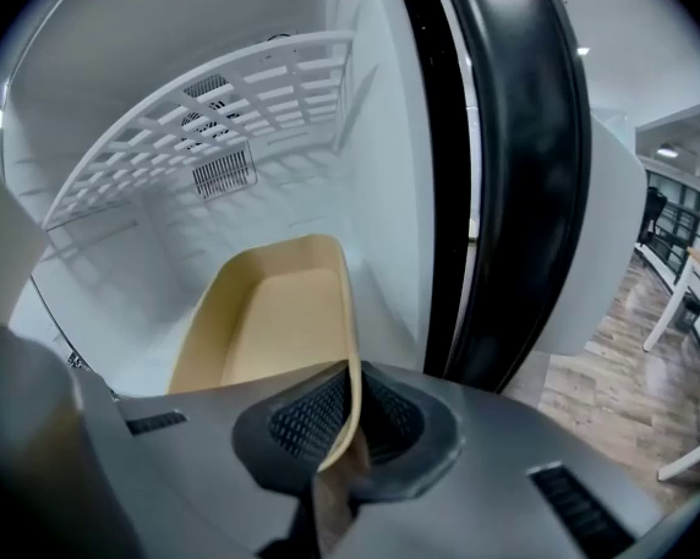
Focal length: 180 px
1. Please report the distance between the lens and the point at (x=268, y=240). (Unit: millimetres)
273 millimetres
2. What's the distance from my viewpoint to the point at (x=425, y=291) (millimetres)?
91 millimetres
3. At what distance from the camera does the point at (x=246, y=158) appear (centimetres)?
21.4 centimetres
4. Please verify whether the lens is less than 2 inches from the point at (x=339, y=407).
no
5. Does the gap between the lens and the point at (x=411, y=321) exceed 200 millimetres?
no
